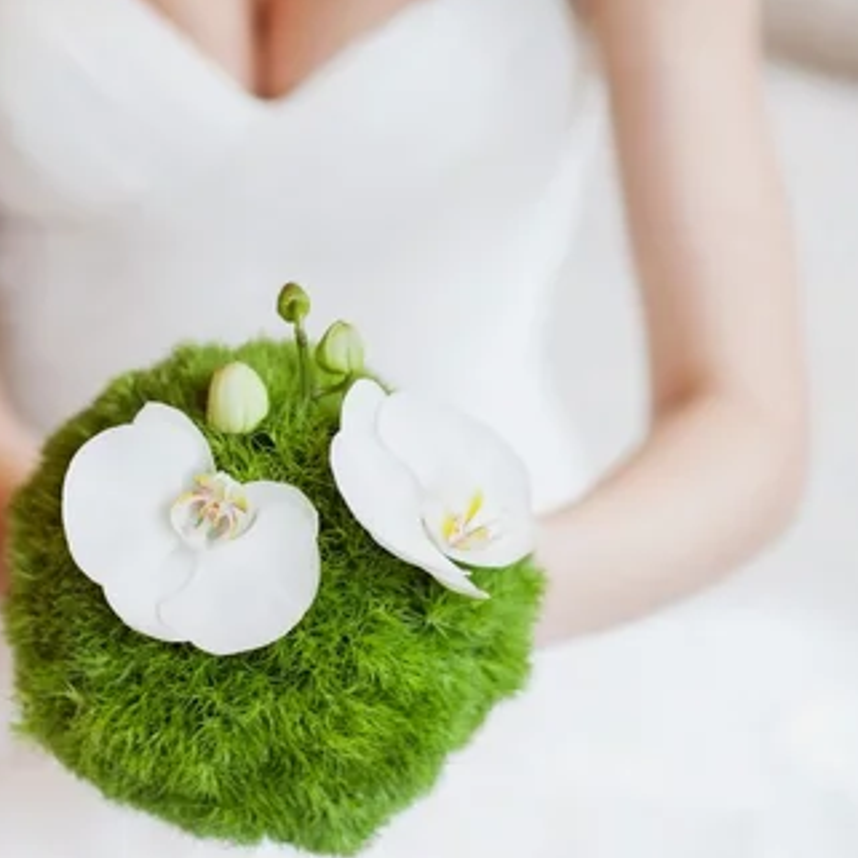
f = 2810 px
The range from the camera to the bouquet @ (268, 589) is 0.96 m.
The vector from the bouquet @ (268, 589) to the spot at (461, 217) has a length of 0.41 m.
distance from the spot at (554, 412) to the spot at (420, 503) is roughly 0.40 m
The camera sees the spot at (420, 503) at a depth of 0.98 m.
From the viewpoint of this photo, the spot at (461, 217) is 1.33 m away.
